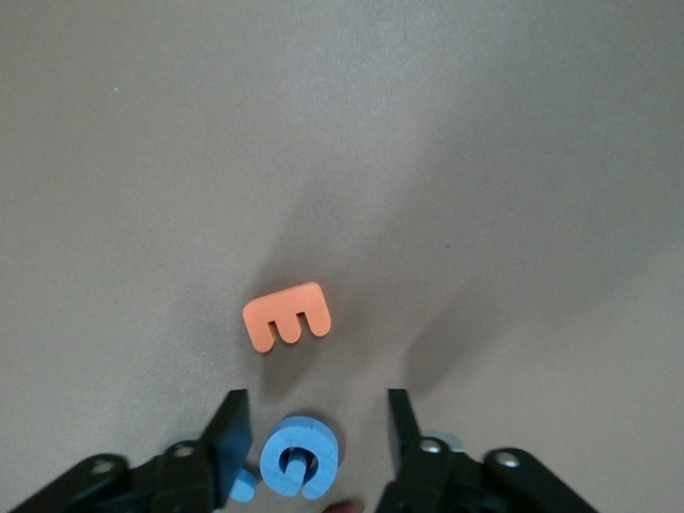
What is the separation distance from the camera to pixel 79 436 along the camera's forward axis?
17.4 cm

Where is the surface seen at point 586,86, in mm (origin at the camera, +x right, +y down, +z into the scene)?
(92, -66, 156)

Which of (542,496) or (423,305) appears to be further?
(423,305)

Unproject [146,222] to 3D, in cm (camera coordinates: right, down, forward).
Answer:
(-7.8, -1.4, 16.3)

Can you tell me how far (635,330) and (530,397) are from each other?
50mm

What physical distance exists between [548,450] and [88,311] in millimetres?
200

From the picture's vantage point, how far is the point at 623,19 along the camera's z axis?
15.3cm

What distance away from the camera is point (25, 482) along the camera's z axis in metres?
0.18

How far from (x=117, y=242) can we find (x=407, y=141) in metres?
0.12

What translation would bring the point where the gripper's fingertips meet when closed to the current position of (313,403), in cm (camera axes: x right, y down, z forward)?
(-0.2, 0.1, 0.8)

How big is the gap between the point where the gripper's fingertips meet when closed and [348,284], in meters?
0.05

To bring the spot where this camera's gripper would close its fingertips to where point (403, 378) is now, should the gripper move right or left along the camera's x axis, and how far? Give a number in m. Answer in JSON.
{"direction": "right", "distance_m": 0.035}

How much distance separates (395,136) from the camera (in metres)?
0.16

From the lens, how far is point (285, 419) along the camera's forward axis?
171 mm

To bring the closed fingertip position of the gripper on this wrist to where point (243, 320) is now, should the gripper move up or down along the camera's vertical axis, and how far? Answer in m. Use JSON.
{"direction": "up", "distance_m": 0.035}

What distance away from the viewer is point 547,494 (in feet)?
0.30

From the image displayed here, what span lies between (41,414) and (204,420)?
0.07m

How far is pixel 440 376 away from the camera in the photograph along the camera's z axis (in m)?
0.17

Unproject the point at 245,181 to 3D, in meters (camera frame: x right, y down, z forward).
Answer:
(-0.039, -0.030, 0.161)

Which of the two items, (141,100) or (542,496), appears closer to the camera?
(542,496)

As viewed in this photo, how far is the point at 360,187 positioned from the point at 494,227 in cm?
5.5

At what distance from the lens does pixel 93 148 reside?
0.526ft

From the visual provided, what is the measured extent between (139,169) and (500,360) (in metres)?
0.16

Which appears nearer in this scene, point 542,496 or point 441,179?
point 542,496

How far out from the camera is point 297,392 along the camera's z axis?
171mm
